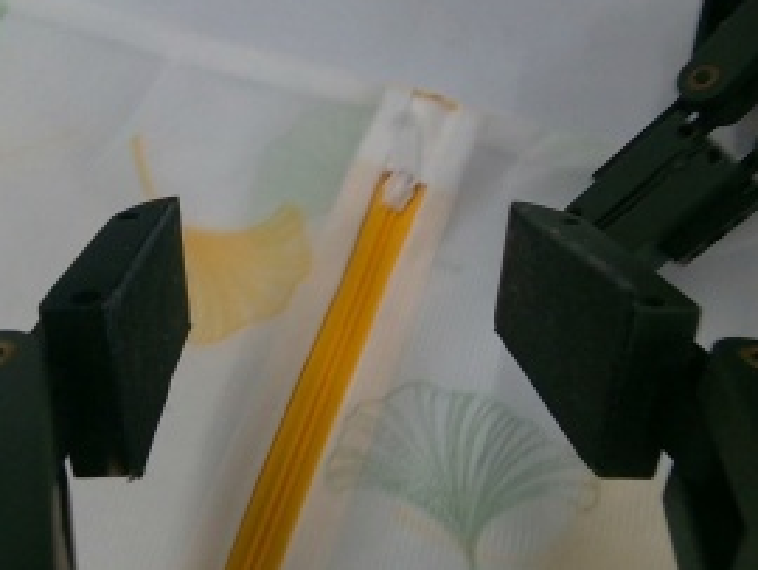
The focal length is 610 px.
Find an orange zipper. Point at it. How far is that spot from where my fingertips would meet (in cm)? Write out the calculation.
Where the fingertips would meet: pixel (330, 235), depth ≈ 10.8 cm
Orange zipper: pixel (327, 388), depth ≈ 13.9 cm
Forward = object depth - fingertip depth = 13.9 - 10.8 = 3.1 cm
Right of the fingertips ≈ 0.1 cm
Down from the fingertips ≈ 3.4 cm
Distance = √(forward² + right² + down²) = √(3.1² + 0.1² + 3.4²) = 4.6 cm
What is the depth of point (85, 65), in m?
0.179
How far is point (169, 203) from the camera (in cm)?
10.3
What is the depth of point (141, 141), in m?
0.167
